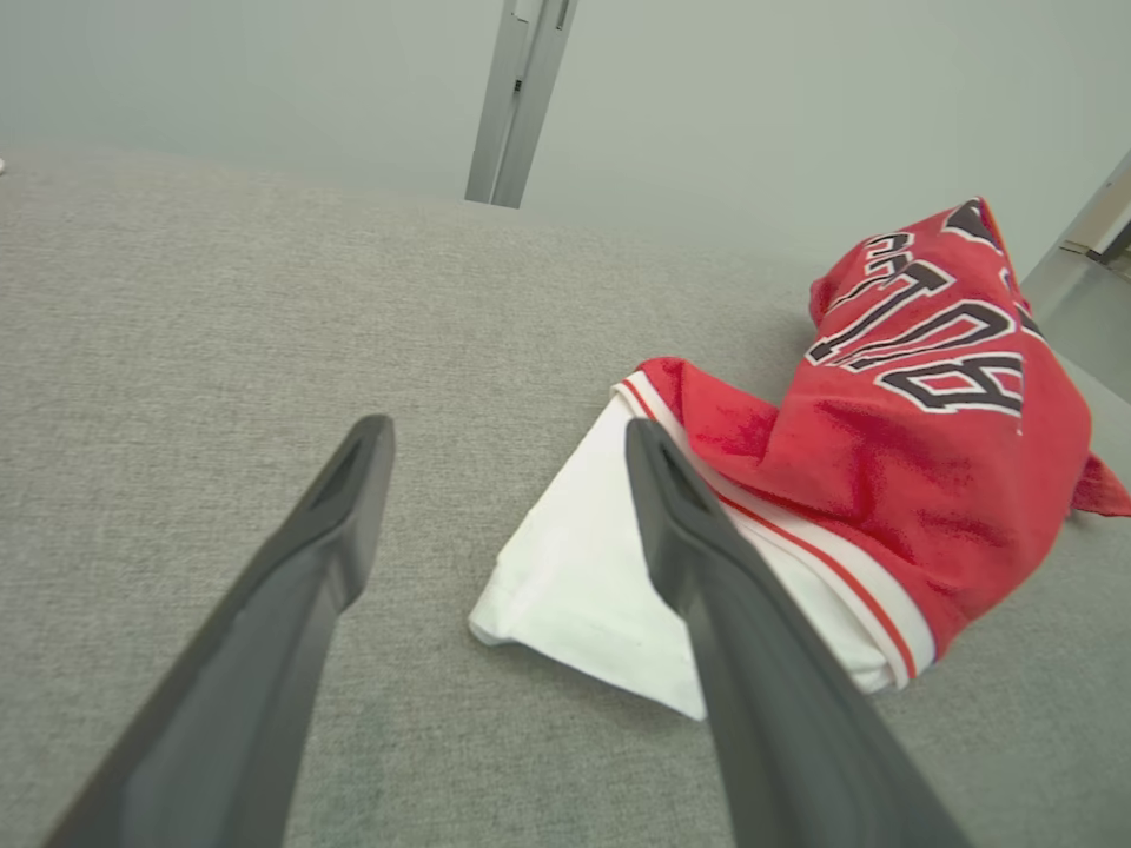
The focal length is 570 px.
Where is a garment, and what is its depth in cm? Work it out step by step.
Pixel: (898, 484)
Opposite edges: (704, 372), (879, 688)
Size in pixels = sqrt((879 - 704)^2 + (688 - 372)^2) = 361 px
True size ≈ 12.9 cm
Depth = focal length * true size / size in pixels = 570 * 12.9 / 361 = 20.4 cm
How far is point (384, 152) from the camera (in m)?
0.70
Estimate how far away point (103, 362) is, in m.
0.21
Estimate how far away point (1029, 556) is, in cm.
18.4
